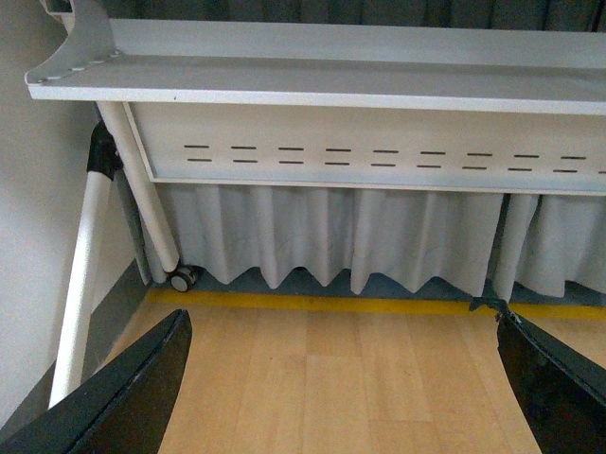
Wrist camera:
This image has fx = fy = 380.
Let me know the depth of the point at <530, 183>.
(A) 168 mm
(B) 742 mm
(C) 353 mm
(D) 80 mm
(B) 742 mm
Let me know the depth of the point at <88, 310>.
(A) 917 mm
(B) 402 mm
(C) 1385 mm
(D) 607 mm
(D) 607 mm
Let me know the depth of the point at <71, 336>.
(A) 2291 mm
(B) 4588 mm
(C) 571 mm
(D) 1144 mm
(C) 571 mm
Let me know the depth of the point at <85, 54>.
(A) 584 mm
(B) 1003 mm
(A) 584 mm
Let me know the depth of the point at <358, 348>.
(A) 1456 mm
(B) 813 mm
(B) 813 mm
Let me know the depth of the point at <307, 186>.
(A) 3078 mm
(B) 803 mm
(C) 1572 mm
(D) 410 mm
(B) 803 mm
